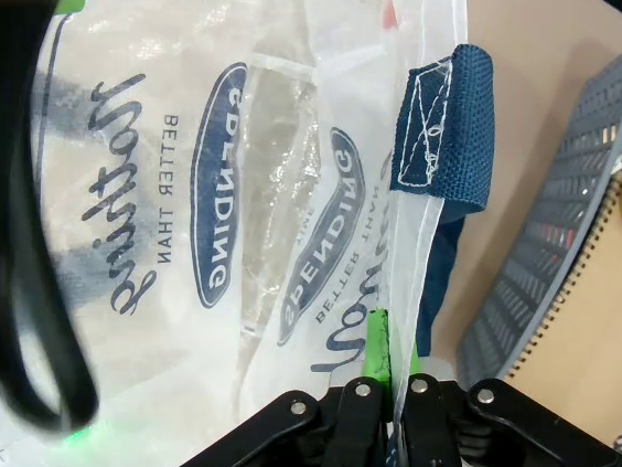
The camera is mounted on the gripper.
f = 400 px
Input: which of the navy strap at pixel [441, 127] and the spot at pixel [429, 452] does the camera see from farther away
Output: The navy strap at pixel [441, 127].
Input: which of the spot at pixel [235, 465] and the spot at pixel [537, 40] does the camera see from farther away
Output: The spot at pixel [537, 40].
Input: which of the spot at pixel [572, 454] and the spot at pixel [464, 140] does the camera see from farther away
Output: The spot at pixel [464, 140].
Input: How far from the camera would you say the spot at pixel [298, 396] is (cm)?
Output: 9.9 centimeters.
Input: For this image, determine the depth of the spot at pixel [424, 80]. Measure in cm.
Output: 11.8 centimeters.
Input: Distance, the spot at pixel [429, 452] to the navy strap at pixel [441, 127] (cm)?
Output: 8.7 centimeters.
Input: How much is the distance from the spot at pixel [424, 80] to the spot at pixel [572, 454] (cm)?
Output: 11.4 centimeters.
